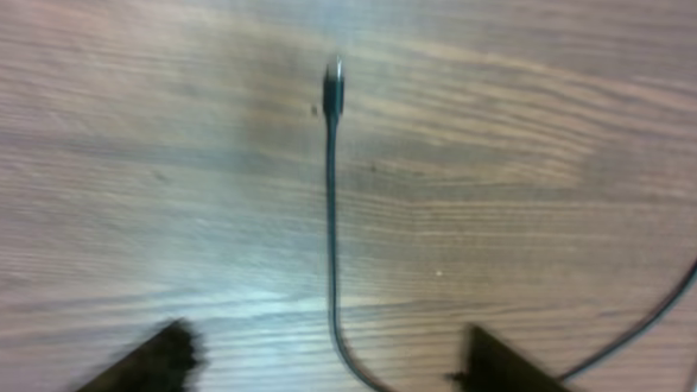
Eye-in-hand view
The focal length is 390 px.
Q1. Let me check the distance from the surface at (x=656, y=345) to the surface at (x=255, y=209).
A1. Going straight from the surface at (x=656, y=345) to the surface at (x=255, y=209) covers 33.8cm.

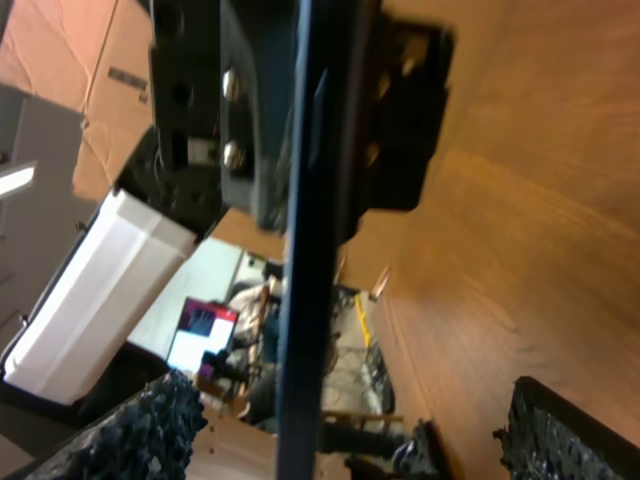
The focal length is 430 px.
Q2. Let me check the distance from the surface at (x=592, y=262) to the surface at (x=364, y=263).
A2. Going straight from the surface at (x=592, y=262) to the surface at (x=364, y=263) covers 57.3cm.

